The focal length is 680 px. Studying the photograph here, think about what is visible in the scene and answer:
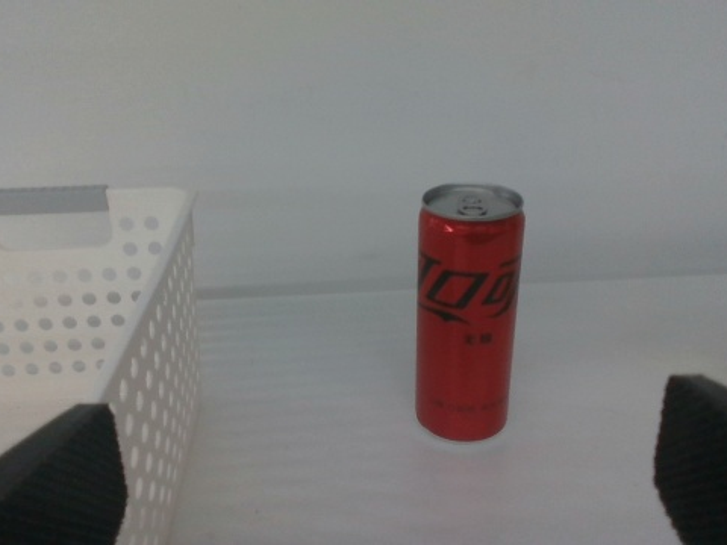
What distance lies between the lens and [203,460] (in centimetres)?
39.8

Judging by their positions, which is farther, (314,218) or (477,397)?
(314,218)

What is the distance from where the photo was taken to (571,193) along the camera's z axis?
60.8 centimetres

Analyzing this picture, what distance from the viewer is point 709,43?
555 millimetres

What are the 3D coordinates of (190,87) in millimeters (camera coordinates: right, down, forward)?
(-134, -144, 534)

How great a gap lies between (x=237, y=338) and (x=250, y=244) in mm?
109

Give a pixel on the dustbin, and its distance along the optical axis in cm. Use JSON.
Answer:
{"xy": [28, 348], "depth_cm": 42.8}

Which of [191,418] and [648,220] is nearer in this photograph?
[191,418]

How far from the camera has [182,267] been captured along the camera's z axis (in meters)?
0.353

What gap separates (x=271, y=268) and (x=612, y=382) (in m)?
0.303

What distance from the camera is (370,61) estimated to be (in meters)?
0.537

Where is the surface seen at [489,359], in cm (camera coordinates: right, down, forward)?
(6.9, 4.7, 37.1)

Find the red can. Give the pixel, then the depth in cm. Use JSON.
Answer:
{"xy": [471, 309], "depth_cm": 35.4}

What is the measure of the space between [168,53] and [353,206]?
19.1 centimetres

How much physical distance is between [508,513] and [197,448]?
7.17 inches

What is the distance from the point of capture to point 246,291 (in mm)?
623

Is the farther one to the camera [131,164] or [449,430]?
[131,164]

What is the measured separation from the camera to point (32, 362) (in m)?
0.429

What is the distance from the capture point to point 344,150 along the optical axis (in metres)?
0.571
